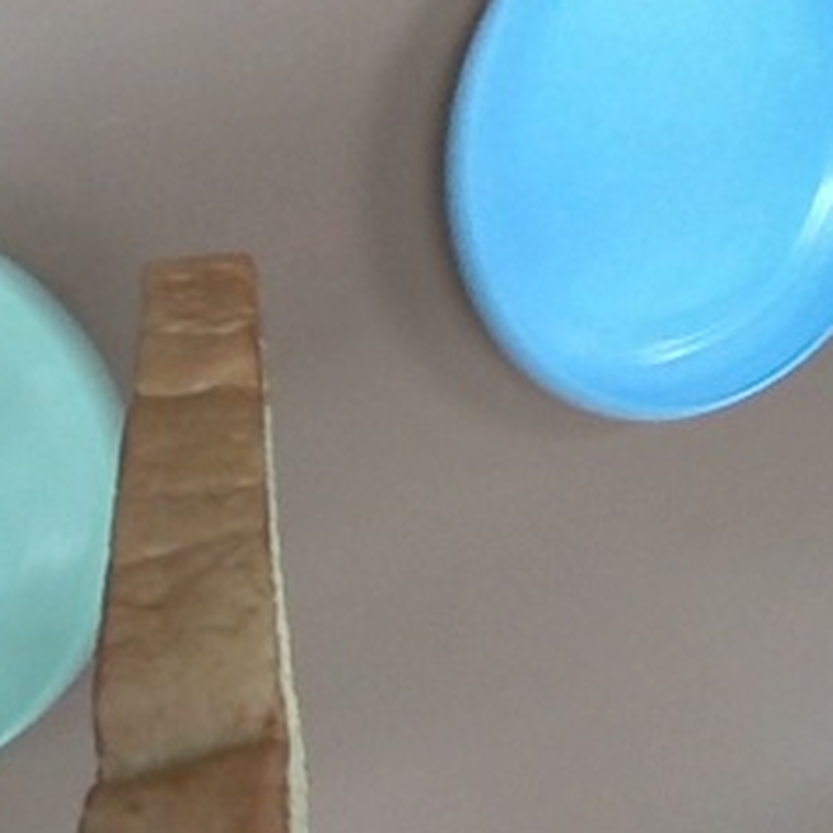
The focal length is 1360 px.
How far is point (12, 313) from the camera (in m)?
0.423
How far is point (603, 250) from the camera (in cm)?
50.4
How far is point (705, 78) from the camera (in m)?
0.494
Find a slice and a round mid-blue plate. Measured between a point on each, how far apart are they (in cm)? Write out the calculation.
Slice: at (194, 824), depth ≈ 11.9 cm
Round mid-blue plate: at (698, 78), depth ≈ 49.3 cm
Difference in the image plane ≈ 24.6 cm
Depth difference = 49.3 - 11.9 = 37.4 cm
Straight-line distance = sqrt(difference in the image plane^2 + depth difference^2) = sqrt(24.6^2 + 37.4^2) = 44.8 cm
